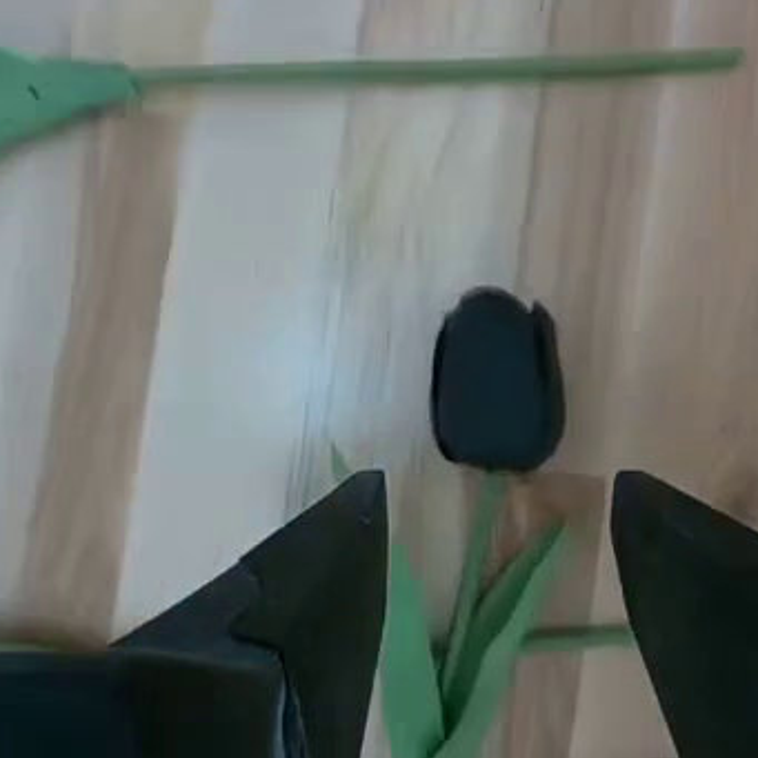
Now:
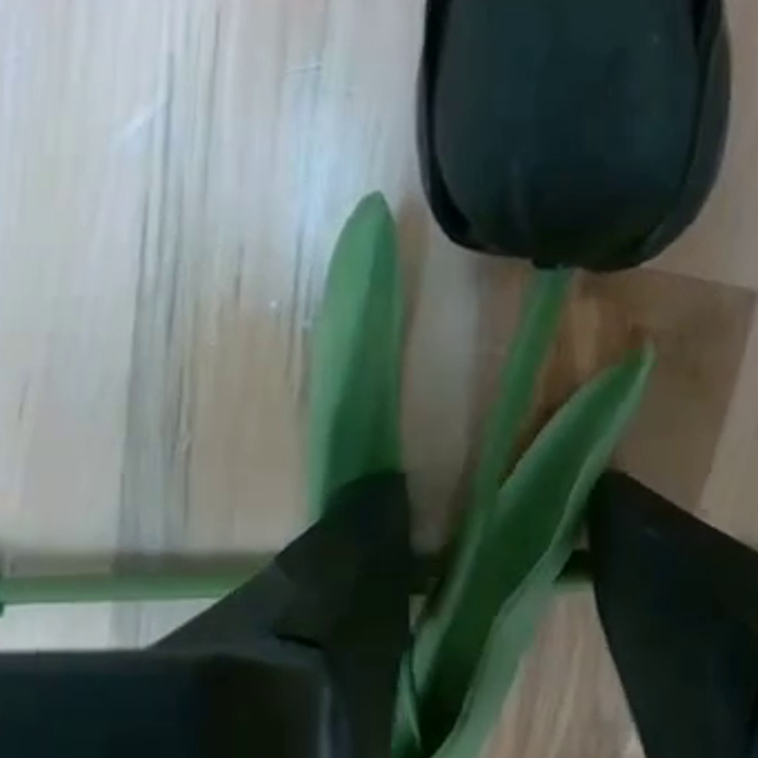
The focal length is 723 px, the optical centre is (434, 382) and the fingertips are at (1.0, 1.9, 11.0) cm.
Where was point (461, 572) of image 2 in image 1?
[456, 647]
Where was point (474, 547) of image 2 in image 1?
[464, 629]
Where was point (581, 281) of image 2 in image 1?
[515, 483]
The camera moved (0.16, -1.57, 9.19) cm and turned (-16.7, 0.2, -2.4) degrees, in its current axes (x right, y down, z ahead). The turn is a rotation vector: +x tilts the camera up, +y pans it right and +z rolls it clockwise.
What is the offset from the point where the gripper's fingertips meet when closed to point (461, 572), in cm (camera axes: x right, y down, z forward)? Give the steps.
In image 1: (456, 647)
Lens distortion: small
Without the rotation = (456, 647) rotated by (16.7, -0.2, 2.4) degrees = (446, 426)
Disparity in y = 426 − 572 = -146 px
Pixels from centre = 426 − 382 = 44 px
Depth = (focal length × move down − pixels from centre × move ahead) ÷ disparity = (723 × (-1.57) − 44 × 9.19) ÷ (-146) = (-1135.11 − 404.36) ÷ (-146) = -1539.47 ÷ (-146) = 10.5 cm
Right of the camera = (x − centre x) × depth ÷ focal length = (461 − 434) × 10.5 ÷ 723 = 0.4 cm
Down from the camera = (y − centre y) × depth ÷ focal length = (572 − 382) × 10.5 ÷ 723 = 2.8 cm
Offset = (right, down, depth) − fingertips = (0.4, 2.8, 10.5) − (1.0, 1.9, 11.0) = (-0.6, 0.9, -0.5) cm
If I closed now, would that point be between the fingertips? yes
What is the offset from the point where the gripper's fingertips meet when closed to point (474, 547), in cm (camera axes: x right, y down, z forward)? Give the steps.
In image 1: (464, 629)
Lens distortion: small
Without the rotation = (464, 629) rotated by (16.7, -0.2, 2.4) degrees = (454, 410)
Disparity in y = 410 − 547 = -137 px
Pixels from centre = 410 − 382 = 28 px
Depth = (focal length × move down − pixels from centre × move ahead) ÷ disparity = (723 × (-1.57) − 28 × 9.19) ÷ (-137) = (-1135.11 − 257.32) ÷ (-137) = -1392.43 ÷ (-137) = 10.2 cm
Right of the camera = (x − centre x) × depth ÷ focal length = (474 − 434) × 10.2 ÷ 723 = 0.6 cm
Down from the camera = (y − centre y) × depth ÷ focal length = (547 − 382) × 10.2 ÷ 723 = 2.3 cm
Offset = (right, down, depth) − fingertips = (0.6, 2.3, 10.2) − (1.0, 1.9, 11.0) = (-0.4, 0.4, -0.8) cm
If I closed now, would that point be between the fingertips? yes
